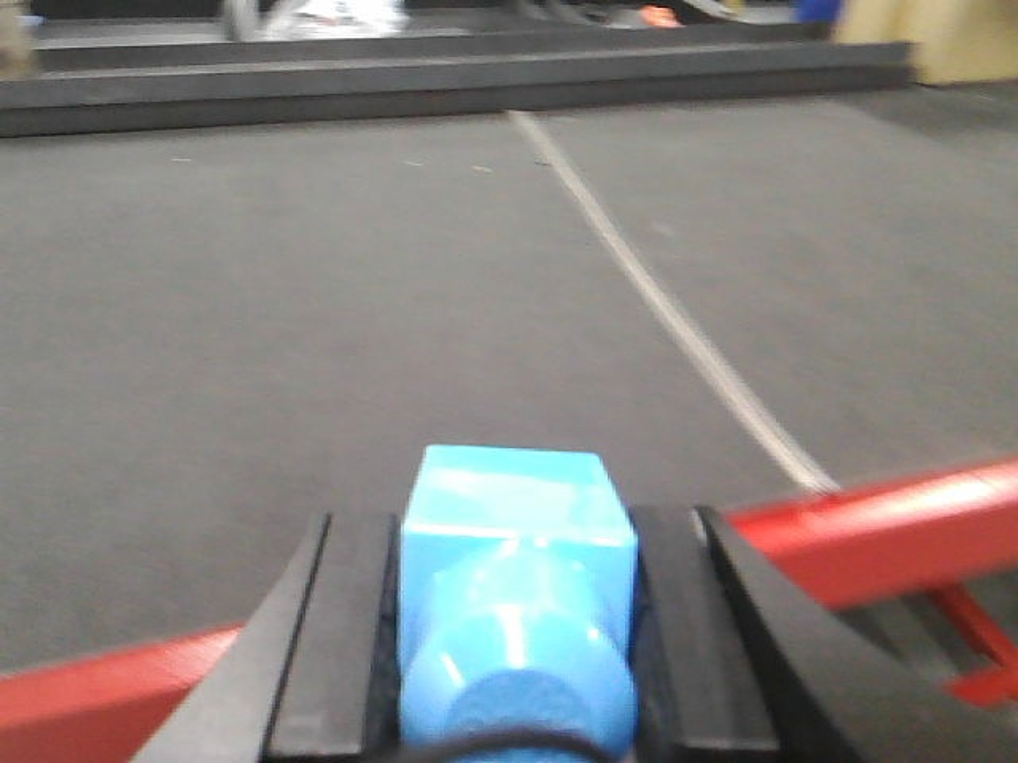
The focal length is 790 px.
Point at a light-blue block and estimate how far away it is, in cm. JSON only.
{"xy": [517, 544], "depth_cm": 9.8}
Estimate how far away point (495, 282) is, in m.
0.869
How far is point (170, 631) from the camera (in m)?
0.500
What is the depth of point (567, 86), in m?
1.296
